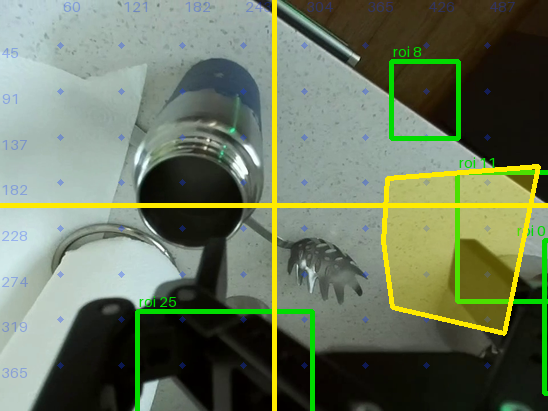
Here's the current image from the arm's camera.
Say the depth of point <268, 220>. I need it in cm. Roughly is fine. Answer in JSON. {"value_cm": 44}
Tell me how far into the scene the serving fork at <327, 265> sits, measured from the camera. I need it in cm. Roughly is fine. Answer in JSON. {"value_cm": 44}
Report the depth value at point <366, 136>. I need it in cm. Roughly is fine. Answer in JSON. {"value_cm": 40}
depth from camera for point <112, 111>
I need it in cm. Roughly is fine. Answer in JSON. {"value_cm": 37}
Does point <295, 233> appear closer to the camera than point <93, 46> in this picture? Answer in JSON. {"value": false}
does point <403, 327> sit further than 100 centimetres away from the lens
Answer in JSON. {"value": false}
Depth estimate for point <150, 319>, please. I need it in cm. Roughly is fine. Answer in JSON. {"value_cm": 11}
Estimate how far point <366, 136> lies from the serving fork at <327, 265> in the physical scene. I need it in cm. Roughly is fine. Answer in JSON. {"value_cm": 14}
